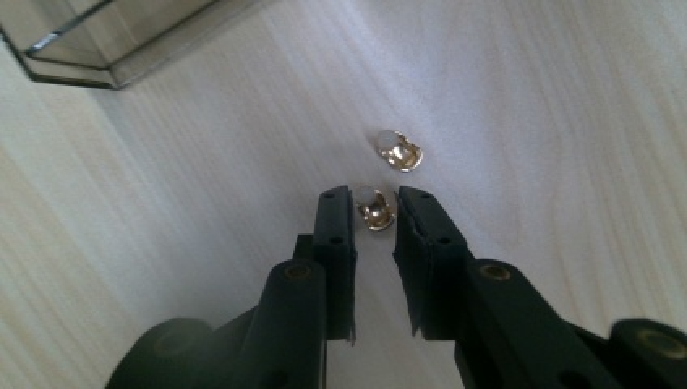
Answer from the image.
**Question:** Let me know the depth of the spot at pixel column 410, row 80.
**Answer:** 0.109 meters

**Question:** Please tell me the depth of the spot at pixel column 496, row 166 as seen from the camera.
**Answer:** 0.116 meters

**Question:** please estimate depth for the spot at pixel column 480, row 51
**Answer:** 0.108 meters

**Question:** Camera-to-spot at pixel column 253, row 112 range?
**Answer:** 0.111 meters

